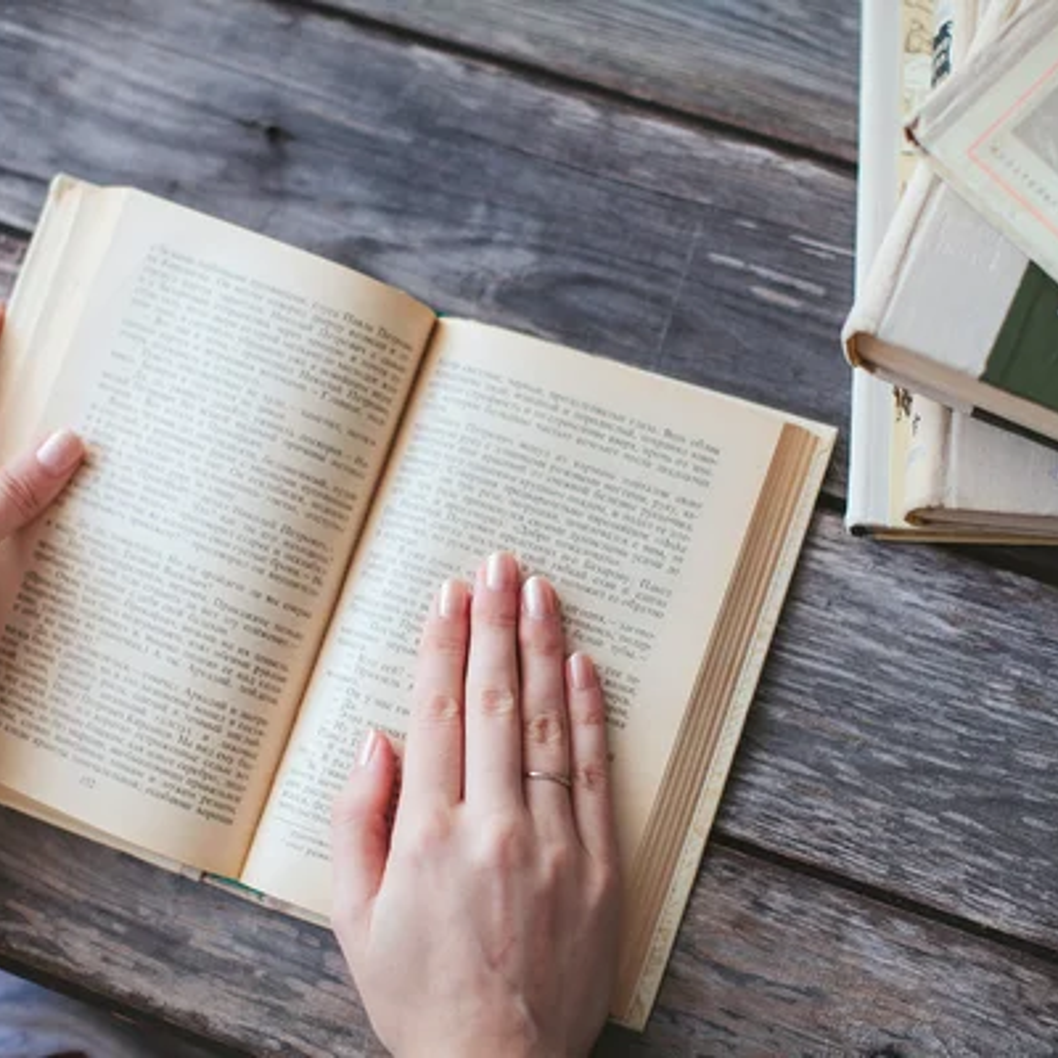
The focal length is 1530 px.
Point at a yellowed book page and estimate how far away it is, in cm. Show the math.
Position in the image: (175, 517)
Opposite edges: (107, 829), (234, 231)
Span in the image = √((234 − 107)² + (829 − 231)²) = 611 px
Real span ≈ 20.0 cm
Depth = focal length × real span ÷ span in the image = 1530 × 20.0 ÷ 611 = 50.1 cm
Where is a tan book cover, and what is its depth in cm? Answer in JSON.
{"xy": [337, 551], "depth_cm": 50.5}
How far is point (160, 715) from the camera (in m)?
0.492
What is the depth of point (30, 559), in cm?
50.4
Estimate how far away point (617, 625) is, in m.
0.505
